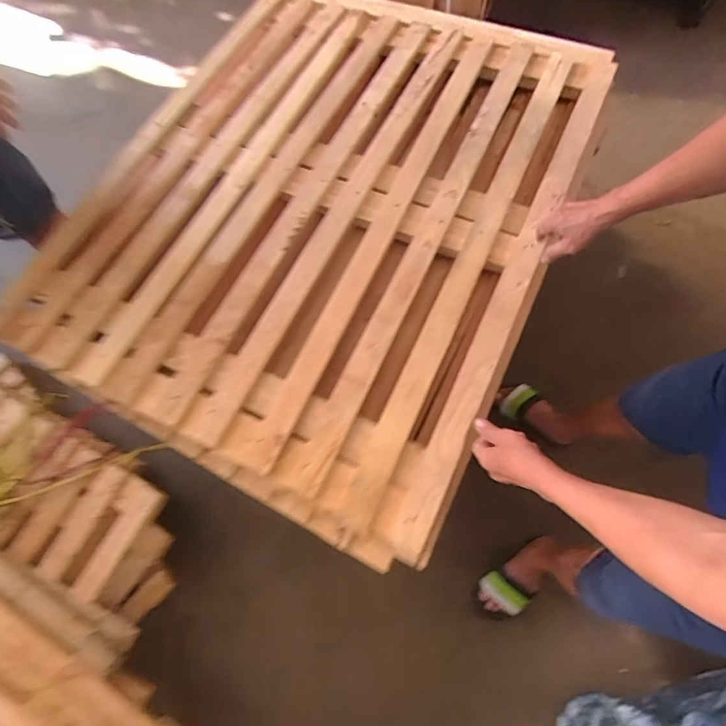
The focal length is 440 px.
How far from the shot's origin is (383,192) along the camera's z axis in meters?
0.940

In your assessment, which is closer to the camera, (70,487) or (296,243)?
(296,243)

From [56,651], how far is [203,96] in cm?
124.6

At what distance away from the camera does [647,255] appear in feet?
4.911

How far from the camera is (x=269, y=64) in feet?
3.813

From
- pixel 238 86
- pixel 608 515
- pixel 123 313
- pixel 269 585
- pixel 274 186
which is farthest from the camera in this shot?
pixel 269 585

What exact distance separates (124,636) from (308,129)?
118.6cm

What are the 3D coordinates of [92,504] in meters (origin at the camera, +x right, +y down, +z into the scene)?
(-0.642, 0.334, 1.017)

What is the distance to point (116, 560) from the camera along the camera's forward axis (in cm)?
98.8

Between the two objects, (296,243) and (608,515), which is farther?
(296,243)

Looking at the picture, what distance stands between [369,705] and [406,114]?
147.4 cm

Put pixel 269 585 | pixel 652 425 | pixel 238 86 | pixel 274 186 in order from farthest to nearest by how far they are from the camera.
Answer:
1. pixel 269 585
2. pixel 238 86
3. pixel 274 186
4. pixel 652 425

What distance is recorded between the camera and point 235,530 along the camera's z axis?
1254 mm

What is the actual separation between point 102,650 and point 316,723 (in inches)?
23.64

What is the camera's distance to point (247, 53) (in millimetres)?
1104

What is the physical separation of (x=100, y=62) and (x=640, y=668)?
302.9cm

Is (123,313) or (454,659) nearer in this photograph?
(123,313)

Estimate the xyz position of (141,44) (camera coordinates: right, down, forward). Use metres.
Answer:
(-1.025, -1.471, 1.949)

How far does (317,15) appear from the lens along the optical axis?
46.25 inches

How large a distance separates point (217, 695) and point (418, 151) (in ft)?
4.575

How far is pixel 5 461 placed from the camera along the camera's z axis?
1052mm

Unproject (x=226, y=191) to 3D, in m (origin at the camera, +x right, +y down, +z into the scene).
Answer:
(-0.298, -0.374, 0.931)

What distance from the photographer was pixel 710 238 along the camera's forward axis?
1.462 metres
